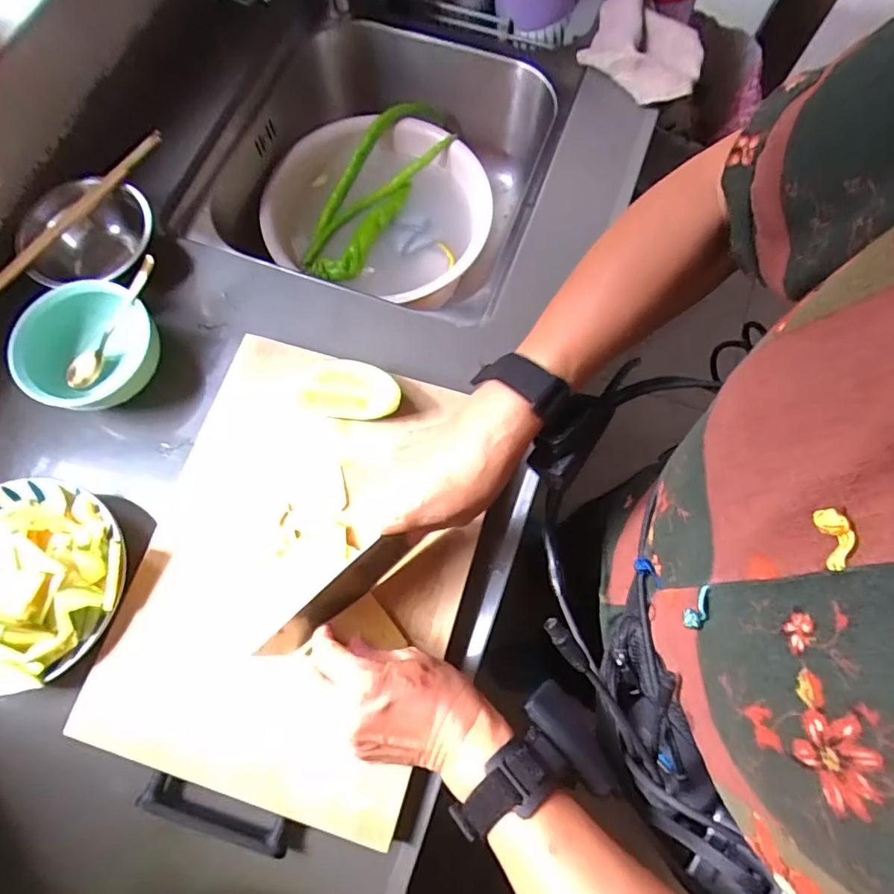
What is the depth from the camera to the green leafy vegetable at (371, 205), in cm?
72.8
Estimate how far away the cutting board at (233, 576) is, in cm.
44.8
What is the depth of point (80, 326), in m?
0.470
